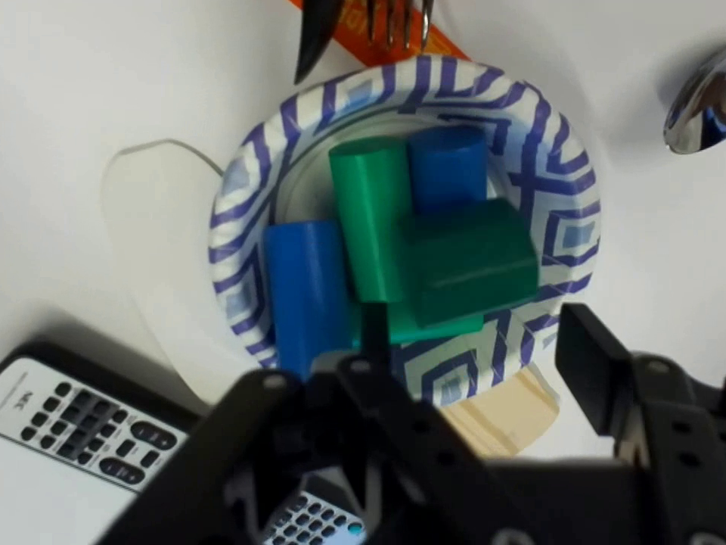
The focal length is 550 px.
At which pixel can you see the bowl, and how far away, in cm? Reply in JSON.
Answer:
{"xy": [567, 228], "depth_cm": 21.3}

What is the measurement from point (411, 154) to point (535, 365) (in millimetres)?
145

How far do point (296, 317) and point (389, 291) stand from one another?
37mm

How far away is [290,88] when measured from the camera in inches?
8.06

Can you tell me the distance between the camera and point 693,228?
0.833 ft

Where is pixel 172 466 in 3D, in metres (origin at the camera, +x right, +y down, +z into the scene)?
(-0.032, 0.032, 0.093)

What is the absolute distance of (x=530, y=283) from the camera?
191mm

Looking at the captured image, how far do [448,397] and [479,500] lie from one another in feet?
0.52

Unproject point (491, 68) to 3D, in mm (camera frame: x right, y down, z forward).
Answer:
(41, -65, 178)

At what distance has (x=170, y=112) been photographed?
20.5cm

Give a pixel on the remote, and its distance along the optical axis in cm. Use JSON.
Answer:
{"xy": [88, 424], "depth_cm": 24.3}

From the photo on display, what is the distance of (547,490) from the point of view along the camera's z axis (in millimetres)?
89

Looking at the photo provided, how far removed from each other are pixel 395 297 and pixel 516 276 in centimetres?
4.4

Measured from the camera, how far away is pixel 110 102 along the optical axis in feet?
0.66

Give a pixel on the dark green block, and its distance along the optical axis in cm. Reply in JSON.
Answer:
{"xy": [476, 266], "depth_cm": 18.6}

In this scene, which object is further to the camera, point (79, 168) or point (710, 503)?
point (79, 168)

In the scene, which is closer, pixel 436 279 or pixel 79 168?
pixel 436 279

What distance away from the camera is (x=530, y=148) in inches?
7.87

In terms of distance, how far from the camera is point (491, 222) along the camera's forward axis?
0.19 metres

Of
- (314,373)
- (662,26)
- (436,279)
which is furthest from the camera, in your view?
(662,26)
